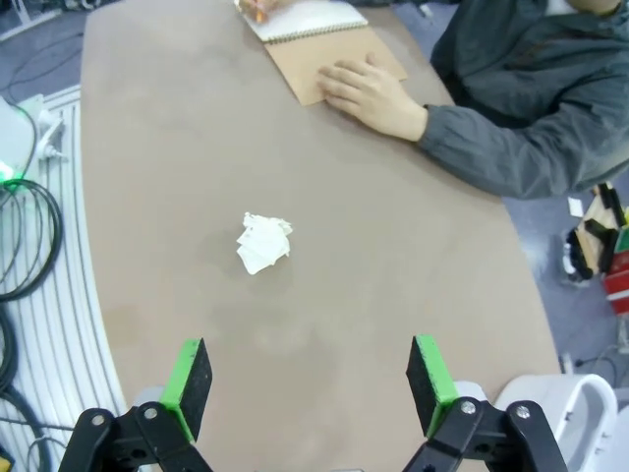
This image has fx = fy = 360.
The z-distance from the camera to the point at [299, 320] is 40.8 centimetres.
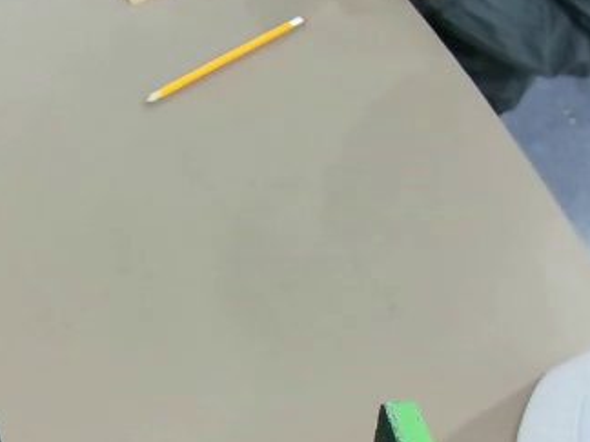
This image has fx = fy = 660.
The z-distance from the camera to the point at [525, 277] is 55.6 centimetres.
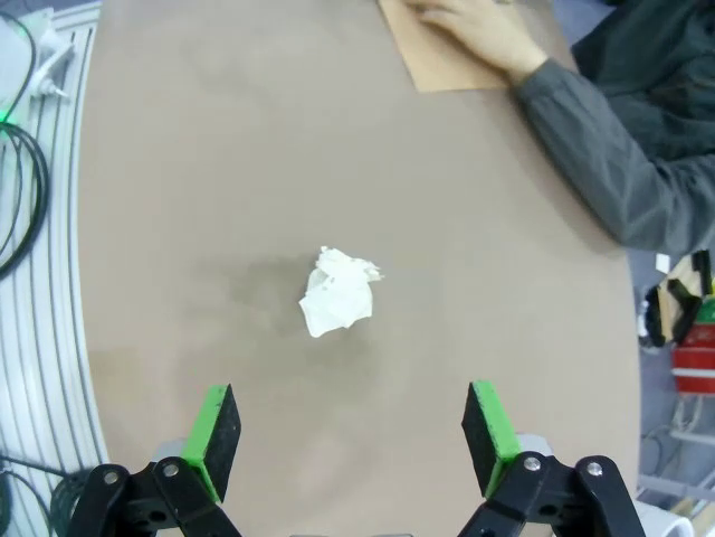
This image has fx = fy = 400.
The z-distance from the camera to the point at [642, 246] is 38.9 centimetres.
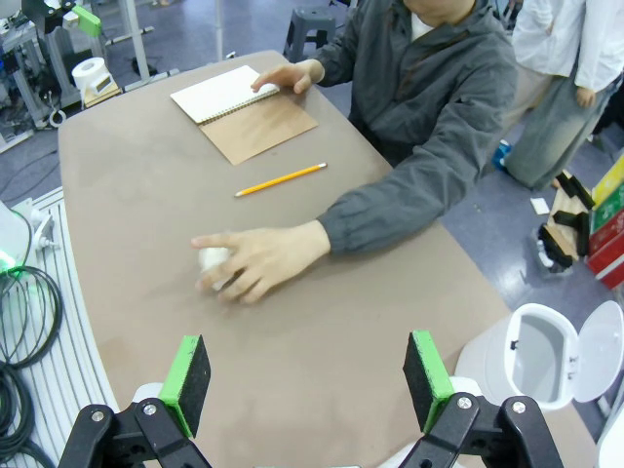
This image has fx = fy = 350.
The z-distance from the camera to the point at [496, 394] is 35.7 centimetres.
